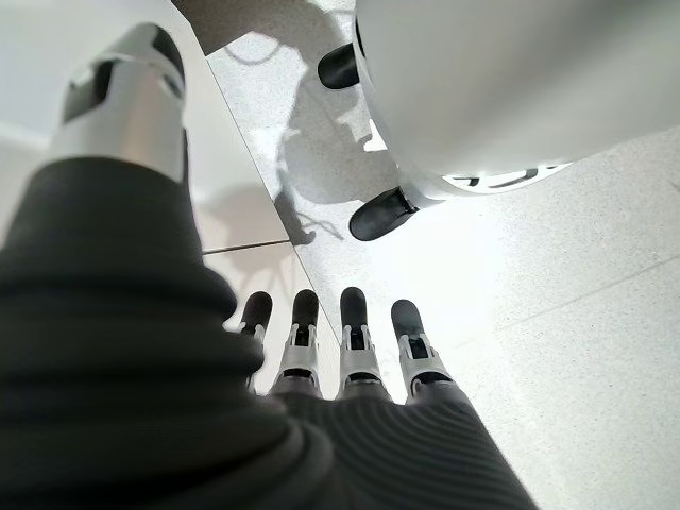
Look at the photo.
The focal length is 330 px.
(1) Find the depth of the surface at column 194, row 36. Measure in cm. Leave out the unit.
Solution: 56.8
(2) 30 centimetres: is the surface at column 532, row 493 farther than that from the camera? Write 1 for yes and 0 for no.
Solution: 1
(3) What's the depth to the surface at column 649, row 319? Measure in cm. Leave out the unit.
Solution: 54.9
